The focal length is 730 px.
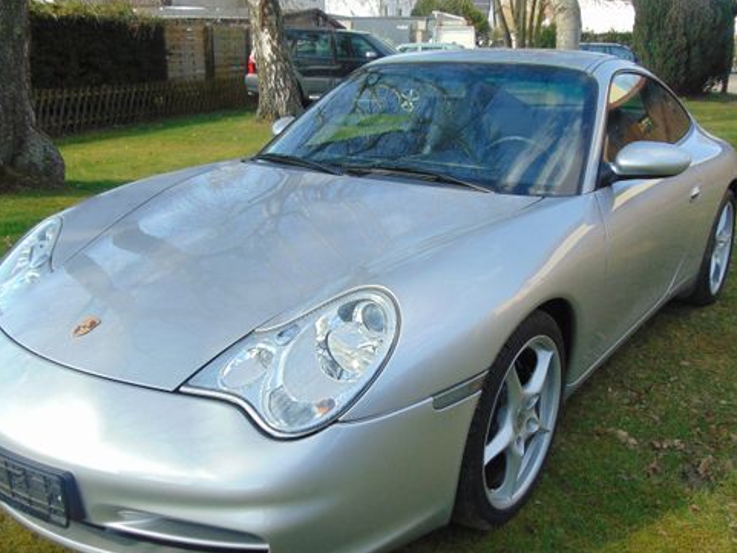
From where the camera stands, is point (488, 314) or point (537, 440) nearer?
point (488, 314)

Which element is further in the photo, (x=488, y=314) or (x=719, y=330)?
(x=719, y=330)

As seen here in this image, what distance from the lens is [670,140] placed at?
12.0 feet

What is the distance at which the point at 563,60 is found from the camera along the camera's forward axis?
3175 millimetres

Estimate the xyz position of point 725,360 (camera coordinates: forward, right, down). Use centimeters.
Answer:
(355, 175, 41)

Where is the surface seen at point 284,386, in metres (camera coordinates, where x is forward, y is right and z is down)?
(1.73, -0.20, 0.26)

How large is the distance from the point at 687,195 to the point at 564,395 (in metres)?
1.39

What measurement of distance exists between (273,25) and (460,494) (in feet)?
40.6

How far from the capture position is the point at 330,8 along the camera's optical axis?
6189cm

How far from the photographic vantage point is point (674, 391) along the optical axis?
3.24m

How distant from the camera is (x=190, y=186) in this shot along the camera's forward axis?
294 centimetres

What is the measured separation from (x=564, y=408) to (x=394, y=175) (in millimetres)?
1226

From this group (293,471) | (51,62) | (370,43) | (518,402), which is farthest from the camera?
(370,43)

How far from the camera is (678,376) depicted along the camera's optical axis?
3388mm

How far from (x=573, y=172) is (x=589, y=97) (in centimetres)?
43

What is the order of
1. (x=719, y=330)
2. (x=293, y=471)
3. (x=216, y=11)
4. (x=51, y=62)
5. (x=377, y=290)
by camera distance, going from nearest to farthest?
(x=293, y=471)
(x=377, y=290)
(x=719, y=330)
(x=51, y=62)
(x=216, y=11)

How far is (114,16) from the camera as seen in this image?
14347mm

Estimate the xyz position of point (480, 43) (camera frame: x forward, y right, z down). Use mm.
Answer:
(44929, 6779, -14047)

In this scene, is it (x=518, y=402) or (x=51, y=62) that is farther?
(x=51, y=62)

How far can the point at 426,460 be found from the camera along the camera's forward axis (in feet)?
6.00

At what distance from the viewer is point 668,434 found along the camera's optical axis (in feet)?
9.43

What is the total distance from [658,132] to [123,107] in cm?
1237

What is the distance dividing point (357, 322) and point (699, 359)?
7.85 feet
